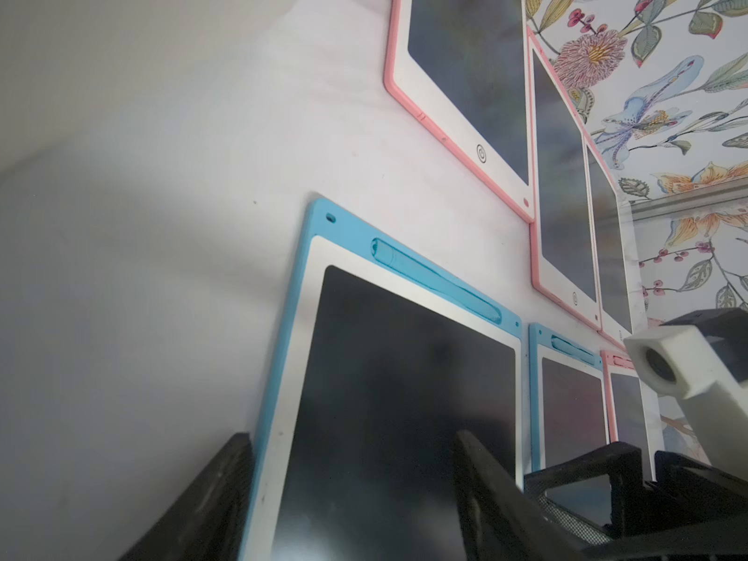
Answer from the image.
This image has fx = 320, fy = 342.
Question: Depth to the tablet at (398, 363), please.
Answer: about 14.1 centimetres

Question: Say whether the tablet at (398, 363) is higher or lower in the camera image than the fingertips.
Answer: higher

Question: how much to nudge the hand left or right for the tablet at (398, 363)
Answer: right by 1.9 centimetres

